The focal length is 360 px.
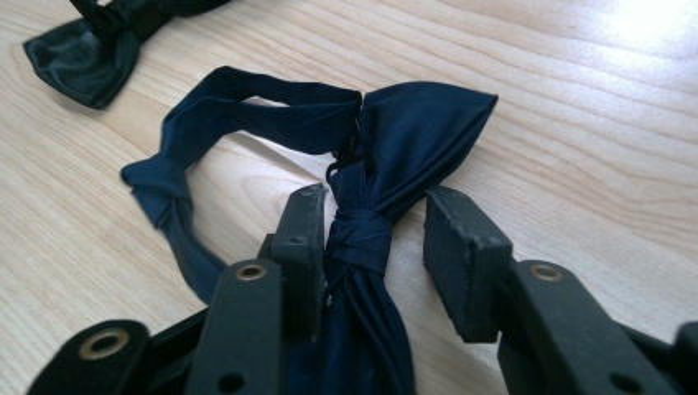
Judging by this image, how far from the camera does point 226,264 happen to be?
0.354ft

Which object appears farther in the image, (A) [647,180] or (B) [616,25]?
(B) [616,25]

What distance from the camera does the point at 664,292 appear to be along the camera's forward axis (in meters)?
0.099

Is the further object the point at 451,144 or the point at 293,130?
the point at 293,130

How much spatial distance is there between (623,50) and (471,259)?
120 millimetres

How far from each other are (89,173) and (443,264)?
5.48 inches

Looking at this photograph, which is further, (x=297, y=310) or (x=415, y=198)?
(x=415, y=198)

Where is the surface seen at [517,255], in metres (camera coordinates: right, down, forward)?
(0.051, 0.017, 0.107)

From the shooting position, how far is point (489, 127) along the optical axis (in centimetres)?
12.6

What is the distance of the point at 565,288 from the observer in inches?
2.51

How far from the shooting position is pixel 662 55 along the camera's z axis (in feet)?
0.423

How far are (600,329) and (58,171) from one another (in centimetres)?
18.1

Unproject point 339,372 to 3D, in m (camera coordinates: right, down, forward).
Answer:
(-0.002, 0.041, 0.083)

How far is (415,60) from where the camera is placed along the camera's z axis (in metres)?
0.143

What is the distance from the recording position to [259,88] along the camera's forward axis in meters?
0.135

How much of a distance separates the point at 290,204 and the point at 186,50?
4.58 inches

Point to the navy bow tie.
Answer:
[395, 157]

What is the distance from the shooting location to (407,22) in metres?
0.151
